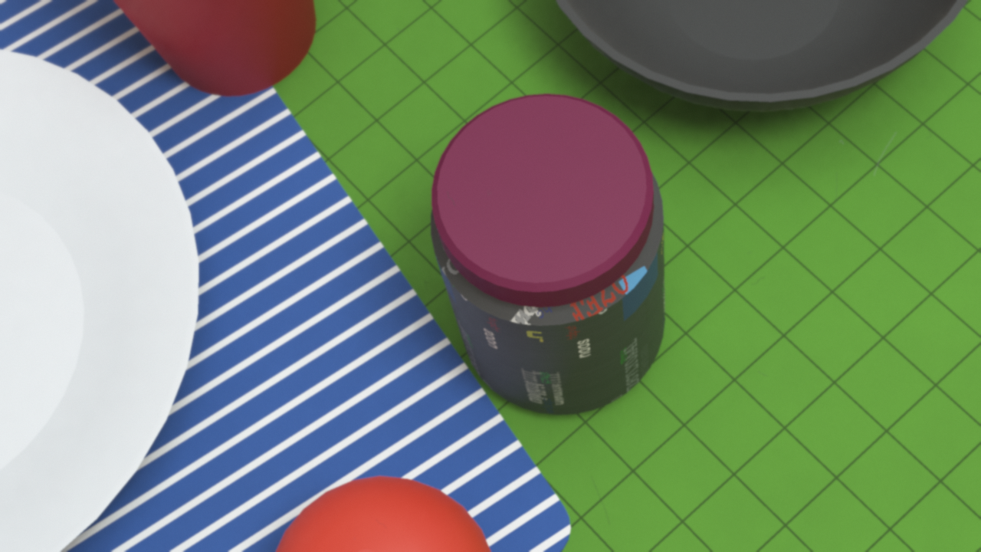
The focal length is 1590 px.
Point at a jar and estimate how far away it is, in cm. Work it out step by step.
Location: (552, 251)
Opposite edges: (435, 255), (664, 252)
Apparent size = √((664 - 435)² + (255 - 252)²) = 229 px
Physical size ≈ 6.8 cm
Depth = focal length · physical size / apparent size = 1590 · 6.8 / 229 = 47.2 cm
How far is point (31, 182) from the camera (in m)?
0.592
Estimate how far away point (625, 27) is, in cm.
58.6
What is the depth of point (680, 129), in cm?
58.2
